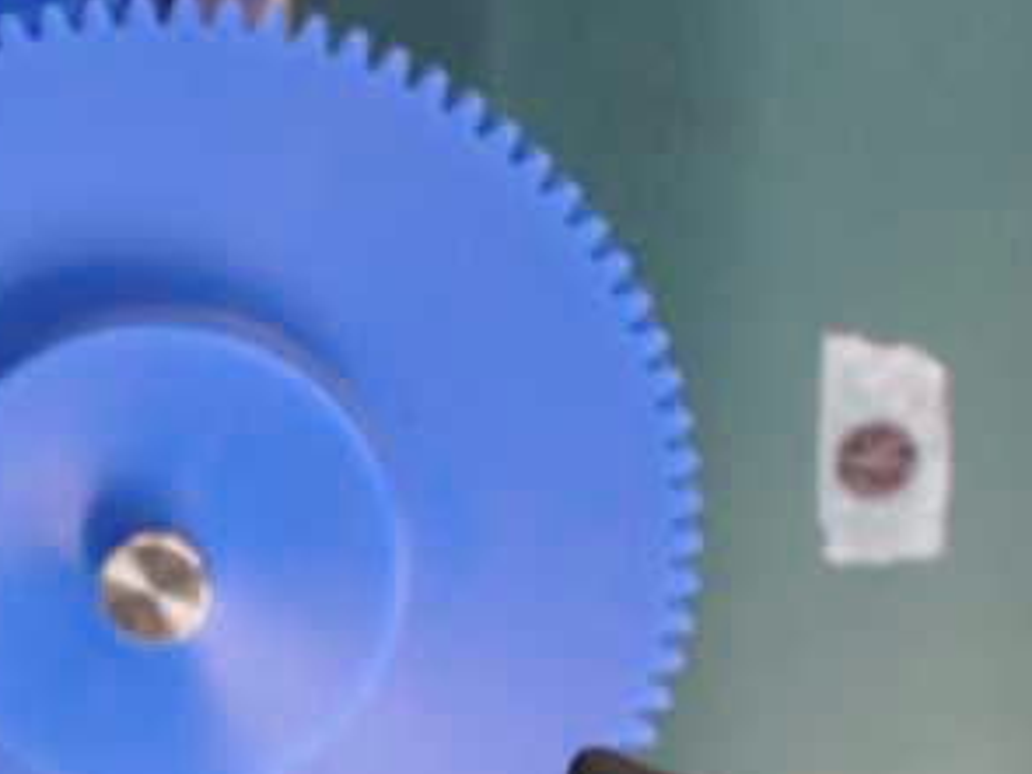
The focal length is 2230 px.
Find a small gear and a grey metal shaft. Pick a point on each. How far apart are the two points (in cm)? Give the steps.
Small gear: at (495, 579), depth: about 26.3 cm
Grey metal shaft: at (152, 586), depth: about 25.0 cm
Gap across the image: about 4.0 cm
Depth gap = 26.3 - 25.0 = 1.3 cm
Total distance = sqrt(gap across the image^2 + depth gap^2) = sqrt(4.0^2 + 1.3^2) = 4.2 cm
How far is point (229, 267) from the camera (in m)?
0.253
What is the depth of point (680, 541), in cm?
26.2
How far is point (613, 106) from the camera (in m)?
0.314
